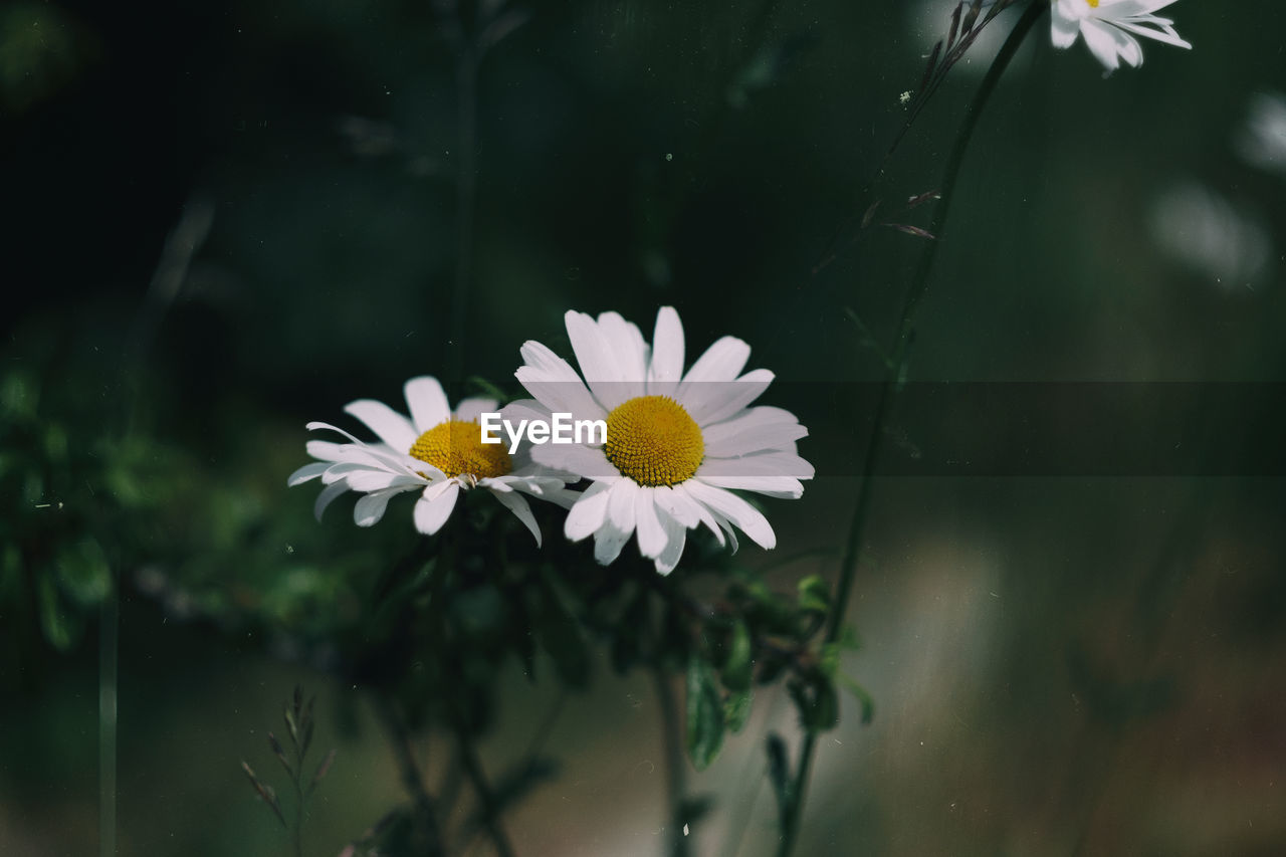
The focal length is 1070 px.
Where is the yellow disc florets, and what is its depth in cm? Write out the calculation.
Location: (653, 441)
Edges: (607, 418), (699, 462)
Apparent span = sqrt((699 - 607)^2 + (462 - 418)^2) = 102 px
Actual span: about 1.6 cm
Depth = focal length * actual span / apparent span = 1070 * 1.6 / 102 = 16.8 cm
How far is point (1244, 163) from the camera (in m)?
0.22
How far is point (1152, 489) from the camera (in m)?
0.23
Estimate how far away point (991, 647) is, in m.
0.22
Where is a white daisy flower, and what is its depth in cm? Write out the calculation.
Location: (661, 435)
Edges: (522, 353), (795, 497)
Apparent span = sqrt((795 - 522)^2 + (497 - 353)^2) = 309 px
Actual span: about 4.7 cm
Depth = focal length * actual span / apparent span = 1070 * 4.7 / 309 = 16.3 cm
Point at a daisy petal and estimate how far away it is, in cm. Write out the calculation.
Location: (753, 432)
Edges: (705, 441), (807, 429)
Apparent span = sqrt((807 - 705)^2 + (441 - 429)^2) = 103 px
Actual span: about 1.6 cm
Depth = focal length * actual span / apparent span = 1070 * 1.6 / 103 = 16.6 cm
